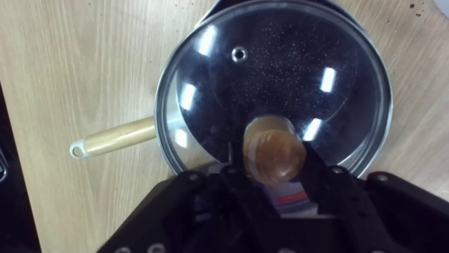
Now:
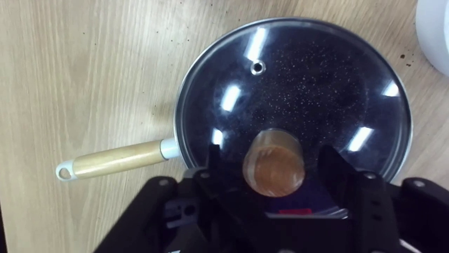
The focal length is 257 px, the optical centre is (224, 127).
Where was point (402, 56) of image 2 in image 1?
[411, 6]
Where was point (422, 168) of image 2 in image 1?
[431, 123]
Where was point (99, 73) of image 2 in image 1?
[107, 44]
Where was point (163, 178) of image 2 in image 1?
on the gripper
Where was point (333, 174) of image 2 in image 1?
on the gripper
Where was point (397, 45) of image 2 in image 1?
out of view
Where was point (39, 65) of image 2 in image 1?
[49, 40]
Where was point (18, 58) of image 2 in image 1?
[28, 34]
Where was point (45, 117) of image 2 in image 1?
[58, 92]
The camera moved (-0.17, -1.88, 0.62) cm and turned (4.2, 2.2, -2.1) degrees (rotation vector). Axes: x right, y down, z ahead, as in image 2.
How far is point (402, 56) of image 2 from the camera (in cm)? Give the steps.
Same point in image 1: (411, 6)
Lens distortion: small
With the camera's turn undone = (411, 6) rotated by (-4.2, -2.2, 2.1) degrees = (395, 37)
Disparity in y = 37 - 56 = -19 px
Pixels from centre = 37 - 127 = -90 px
Depth = (focal length * move down - pixels from centre * move ahead) / disparity = (257 * (-1.88) - (-90) * 0.62) / (-19) = (-483.16 - (-55.8)) / (-19) = -427.36 / (-19) = 22.5 cm
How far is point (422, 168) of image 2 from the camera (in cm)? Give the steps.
Same point in image 1: (431, 123)
Lens distortion: small
With the camera's turn undone = (431, 123) rotated by (-4.2, -2.2, 2.1) degrees = (415, 149)
Disparity in y = 149 - 168 = -19 px
Pixels from centre = 149 - 127 = 22 px
Depth = (focal length * move down - pixels from centre * move ahead) / disparity = (257 * (-1.88) - 22 * 0.62) / (-19) = (-483.16 - 13.64) / (-19) = -496.8 / (-19) = 26.1 cm
